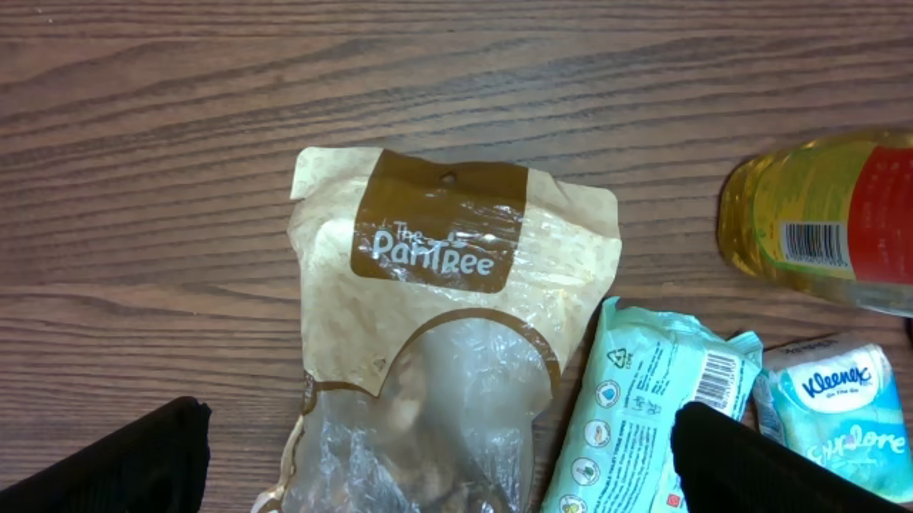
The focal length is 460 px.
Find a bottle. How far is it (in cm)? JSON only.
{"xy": [819, 221], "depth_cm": 16.2}
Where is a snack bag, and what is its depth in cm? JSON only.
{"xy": [444, 285], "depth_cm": 20.5}
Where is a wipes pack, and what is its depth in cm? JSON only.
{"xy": [649, 413], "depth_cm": 21.2}
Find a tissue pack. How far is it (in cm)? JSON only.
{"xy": [836, 406], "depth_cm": 20.4}
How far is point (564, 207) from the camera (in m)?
0.20
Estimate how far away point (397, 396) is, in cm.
20.5
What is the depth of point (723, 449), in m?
0.08
